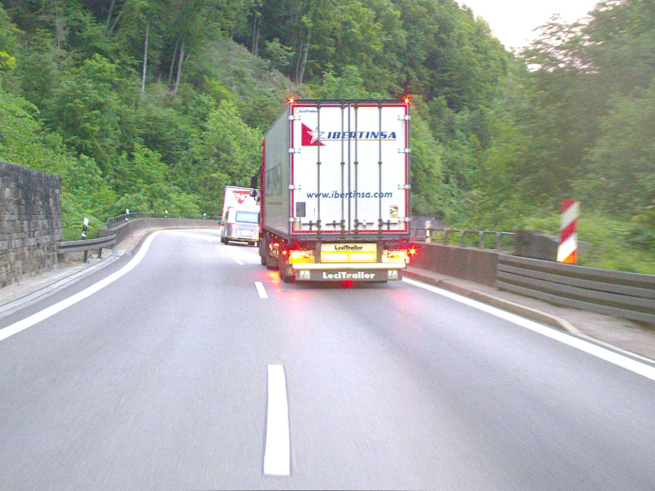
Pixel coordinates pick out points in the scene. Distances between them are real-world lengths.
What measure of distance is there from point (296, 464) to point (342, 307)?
15112mm

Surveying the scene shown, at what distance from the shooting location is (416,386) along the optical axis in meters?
13.1

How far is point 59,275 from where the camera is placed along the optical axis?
33228mm

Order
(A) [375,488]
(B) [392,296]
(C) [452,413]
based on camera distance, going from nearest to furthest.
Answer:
(A) [375,488] → (C) [452,413] → (B) [392,296]

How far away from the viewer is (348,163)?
28.2 m

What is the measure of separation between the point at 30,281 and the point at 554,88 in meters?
19.0

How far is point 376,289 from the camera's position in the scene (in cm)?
2950

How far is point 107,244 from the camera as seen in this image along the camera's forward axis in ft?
143

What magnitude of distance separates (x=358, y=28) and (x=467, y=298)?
19.0ft

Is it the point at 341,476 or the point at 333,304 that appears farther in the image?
the point at 333,304

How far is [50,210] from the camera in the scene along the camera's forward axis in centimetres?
3348

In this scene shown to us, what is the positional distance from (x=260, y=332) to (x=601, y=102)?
2567cm

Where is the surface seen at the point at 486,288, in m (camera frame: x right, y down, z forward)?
(3.17, 0.85, 28.06)

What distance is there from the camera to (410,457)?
923 cm

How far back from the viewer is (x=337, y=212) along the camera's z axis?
92.8 ft

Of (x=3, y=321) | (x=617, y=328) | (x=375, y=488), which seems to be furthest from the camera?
(x=3, y=321)

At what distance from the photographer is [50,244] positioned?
1305 inches

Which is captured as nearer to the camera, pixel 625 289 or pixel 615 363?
pixel 615 363

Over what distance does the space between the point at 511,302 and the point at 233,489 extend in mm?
16069

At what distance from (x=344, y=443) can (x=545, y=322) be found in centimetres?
1151

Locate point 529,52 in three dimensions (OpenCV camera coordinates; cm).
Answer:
(613, -583, 4276)

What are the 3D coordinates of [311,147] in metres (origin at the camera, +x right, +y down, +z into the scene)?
(-0.32, -1.94, 28.08)

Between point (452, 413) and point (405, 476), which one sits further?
point (452, 413)
